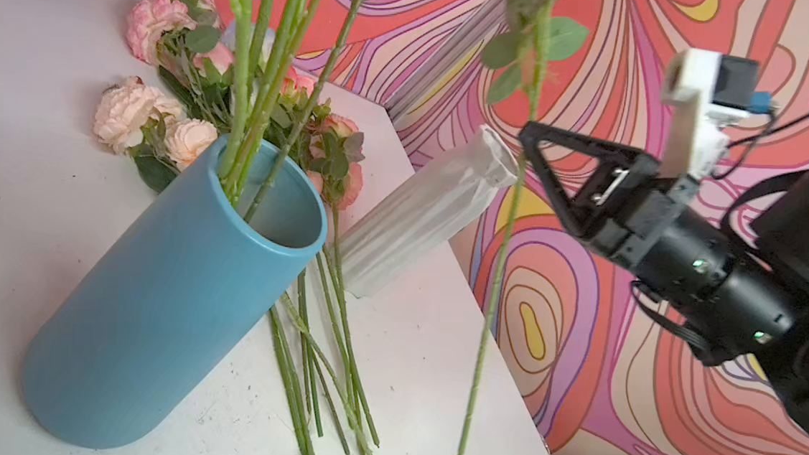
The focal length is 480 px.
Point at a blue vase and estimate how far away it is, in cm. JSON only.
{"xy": [196, 270], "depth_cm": 22.2}
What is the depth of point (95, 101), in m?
0.467
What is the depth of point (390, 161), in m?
0.877
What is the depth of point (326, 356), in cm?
51.1
